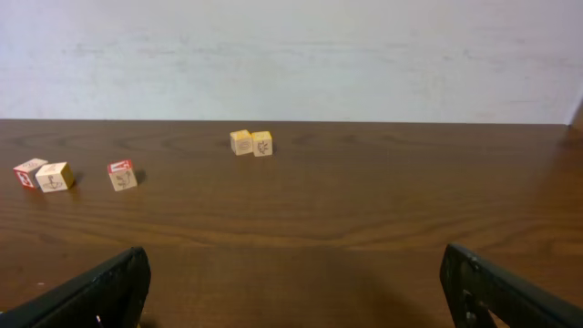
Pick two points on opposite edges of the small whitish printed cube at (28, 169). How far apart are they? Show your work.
Actual size ≈ 3.6 cm
Endpoints: (23, 185), (32, 160)
Size in the image = √((32 - 23)² + (185 - 160)²) = 27 px
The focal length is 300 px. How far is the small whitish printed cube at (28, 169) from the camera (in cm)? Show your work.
Distance = focal length · actual size / size in the image = 300 · 3.6 / 27 = 40.0 cm
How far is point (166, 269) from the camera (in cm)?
29.4
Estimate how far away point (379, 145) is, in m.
0.513
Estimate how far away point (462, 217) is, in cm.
35.8
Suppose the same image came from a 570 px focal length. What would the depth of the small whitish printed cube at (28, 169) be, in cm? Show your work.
Distance = focal length · actual size / size in the image = 570 · 3.6 / 27 = 76.0 cm
